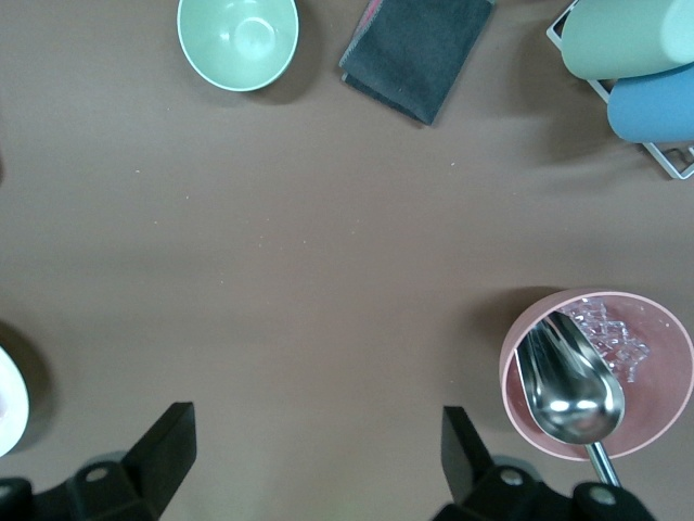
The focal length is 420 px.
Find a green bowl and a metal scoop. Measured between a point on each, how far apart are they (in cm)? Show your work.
Green bowl: pixel (239, 38), depth ~ 44.7 cm
Metal scoop: pixel (569, 391), depth ~ 45.1 cm
Gap across the image ~ 52.2 cm
Depth gap = 45.1 - 44.7 = 0.4 cm
Total distance = sqrt(gap across the image**2 + depth gap**2) = sqrt(52.2**2 + 0.4**2) = 52.2 cm
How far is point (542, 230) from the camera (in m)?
0.492
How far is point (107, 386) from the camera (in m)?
0.573
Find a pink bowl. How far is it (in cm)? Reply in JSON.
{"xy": [663, 358], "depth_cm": 46.5}
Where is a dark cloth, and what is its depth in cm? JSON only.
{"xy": [416, 49], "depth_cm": 43.9}
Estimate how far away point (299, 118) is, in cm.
47.4
